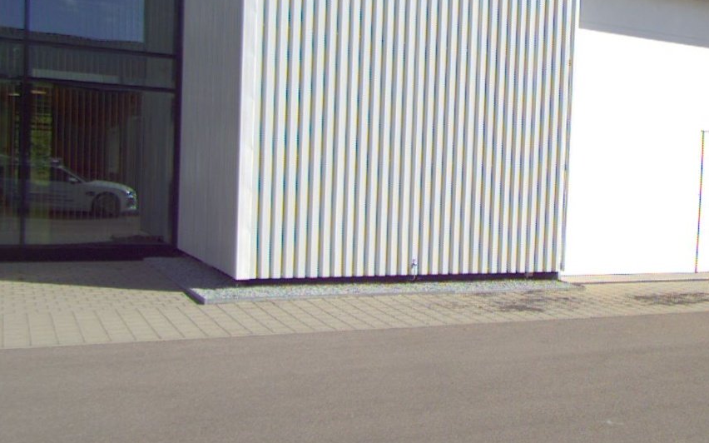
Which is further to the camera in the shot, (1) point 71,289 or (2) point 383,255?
(2) point 383,255

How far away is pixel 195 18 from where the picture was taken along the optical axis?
11671 millimetres

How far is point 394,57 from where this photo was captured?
10115 mm

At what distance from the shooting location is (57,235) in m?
12.6

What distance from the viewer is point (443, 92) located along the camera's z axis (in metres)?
10.4

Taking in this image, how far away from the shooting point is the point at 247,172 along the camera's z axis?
9.55m

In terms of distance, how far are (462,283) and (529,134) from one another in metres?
2.29

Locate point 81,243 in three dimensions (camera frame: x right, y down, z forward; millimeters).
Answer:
(-3967, 311, 12604)

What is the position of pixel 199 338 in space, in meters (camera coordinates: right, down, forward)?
(-1.28, 0.94, 7.07)

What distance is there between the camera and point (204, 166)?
11062mm

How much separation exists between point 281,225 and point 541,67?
4139 millimetres

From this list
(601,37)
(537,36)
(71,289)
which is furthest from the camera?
(601,37)

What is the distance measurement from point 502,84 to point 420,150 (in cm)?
147

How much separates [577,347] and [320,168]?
13.0ft

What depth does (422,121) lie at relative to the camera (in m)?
10.4

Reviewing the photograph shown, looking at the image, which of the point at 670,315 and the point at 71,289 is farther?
the point at 71,289

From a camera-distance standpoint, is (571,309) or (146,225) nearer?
(571,309)

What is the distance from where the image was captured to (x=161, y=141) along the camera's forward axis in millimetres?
12914

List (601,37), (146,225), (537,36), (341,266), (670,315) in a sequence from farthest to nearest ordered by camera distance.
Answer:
(146,225)
(601,37)
(537,36)
(341,266)
(670,315)

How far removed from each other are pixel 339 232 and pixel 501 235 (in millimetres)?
2342

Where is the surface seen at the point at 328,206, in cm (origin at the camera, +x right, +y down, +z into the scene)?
(-29, -18, 1000)

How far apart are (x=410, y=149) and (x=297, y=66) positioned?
1.74m

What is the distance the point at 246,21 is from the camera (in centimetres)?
937
